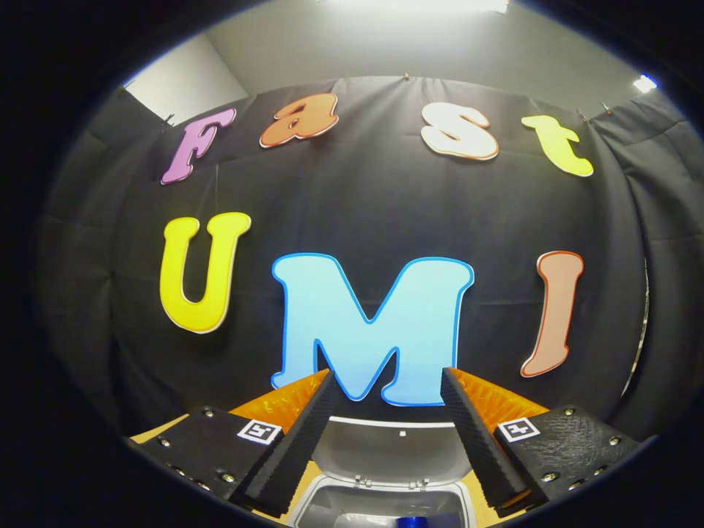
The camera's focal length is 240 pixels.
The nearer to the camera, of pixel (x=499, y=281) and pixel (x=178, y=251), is pixel (x=499, y=281).
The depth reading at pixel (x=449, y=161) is 35.9 cm.
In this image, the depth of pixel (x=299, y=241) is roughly 36.2 cm.
